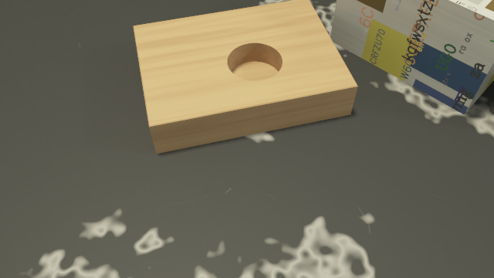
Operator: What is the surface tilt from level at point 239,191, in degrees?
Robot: 0
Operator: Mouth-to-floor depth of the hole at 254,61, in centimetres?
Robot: 1.4
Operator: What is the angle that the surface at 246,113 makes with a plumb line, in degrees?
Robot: 0
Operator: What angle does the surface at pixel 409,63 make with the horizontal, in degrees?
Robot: 90
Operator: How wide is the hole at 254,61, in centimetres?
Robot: 3.0
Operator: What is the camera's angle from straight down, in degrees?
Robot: 38
